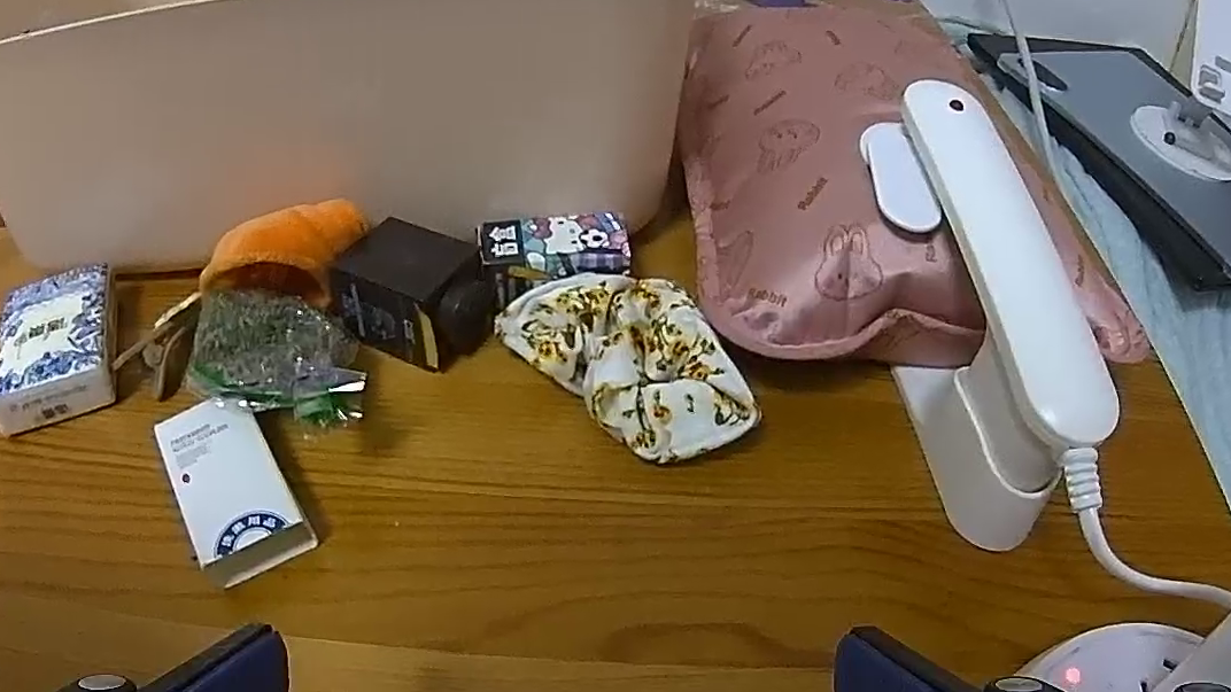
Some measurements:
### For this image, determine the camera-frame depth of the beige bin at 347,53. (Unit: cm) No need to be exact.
Close to 24cm.

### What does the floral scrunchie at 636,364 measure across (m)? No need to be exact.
Somewhere near 0.05m.

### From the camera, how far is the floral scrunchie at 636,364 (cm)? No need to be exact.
26cm from the camera.

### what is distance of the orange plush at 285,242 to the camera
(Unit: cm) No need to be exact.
Depth: 26cm.

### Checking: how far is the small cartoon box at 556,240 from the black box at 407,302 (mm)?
Just about 60mm.

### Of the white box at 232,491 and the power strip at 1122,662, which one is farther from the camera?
The white box is further.

